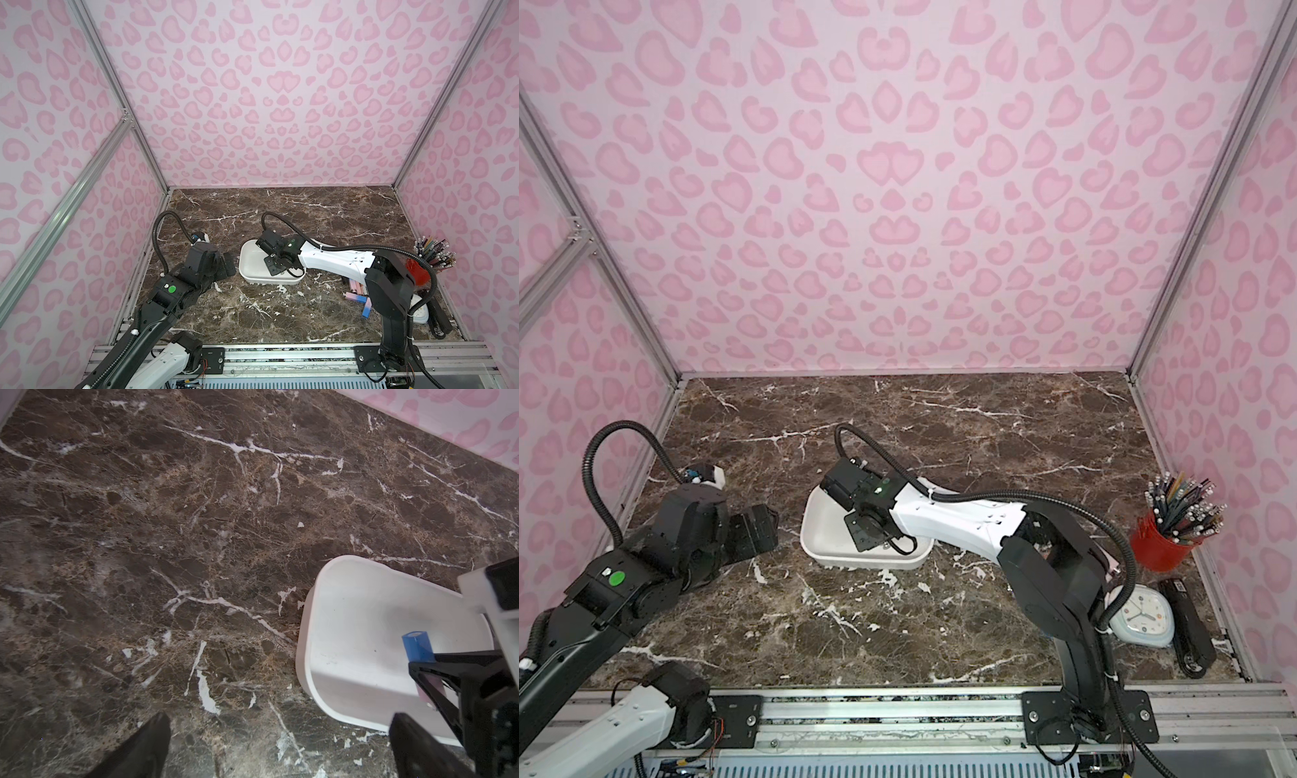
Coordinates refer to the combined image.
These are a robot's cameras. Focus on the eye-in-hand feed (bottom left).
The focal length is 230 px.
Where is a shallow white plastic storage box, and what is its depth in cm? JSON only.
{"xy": [350, 609], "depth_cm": 31.9}
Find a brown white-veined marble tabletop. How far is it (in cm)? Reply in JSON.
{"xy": [172, 566], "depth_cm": 27.5}
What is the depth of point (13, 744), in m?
0.20
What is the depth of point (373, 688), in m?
0.30
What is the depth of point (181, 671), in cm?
25.0
